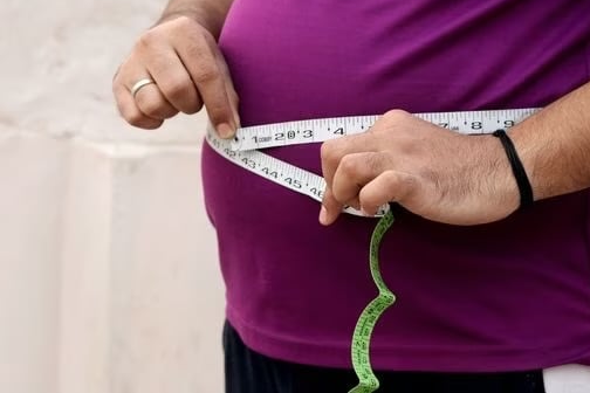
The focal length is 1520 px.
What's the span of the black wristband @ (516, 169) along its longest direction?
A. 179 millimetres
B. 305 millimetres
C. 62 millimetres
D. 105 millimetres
C
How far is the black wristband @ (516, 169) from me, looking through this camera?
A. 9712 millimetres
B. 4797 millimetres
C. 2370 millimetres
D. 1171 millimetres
D
